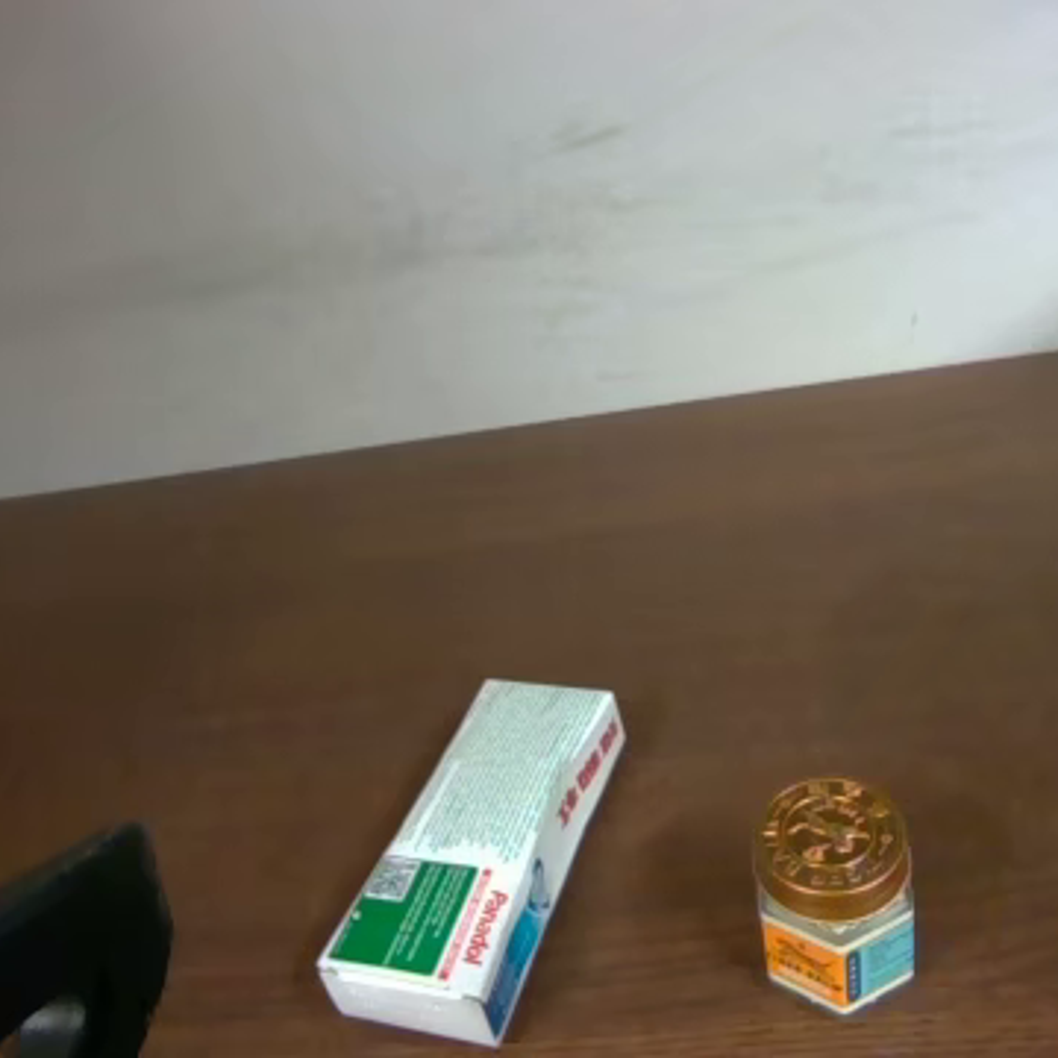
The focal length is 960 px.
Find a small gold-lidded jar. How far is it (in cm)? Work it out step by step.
Pixel: (830, 836)
Endpoints: (758, 900), (908, 892)
Apparent size = √((908 - 758)² + (900 - 892)²) = 150 px
Real size ≈ 3.7 cm
Distance = focal length · real size / apparent size = 960 · 3.7 / 150 = 23.7 cm
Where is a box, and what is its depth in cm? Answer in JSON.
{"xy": [427, 959], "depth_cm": 25.1}
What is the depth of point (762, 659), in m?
0.385
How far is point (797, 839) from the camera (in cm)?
24.2
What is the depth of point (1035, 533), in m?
0.431
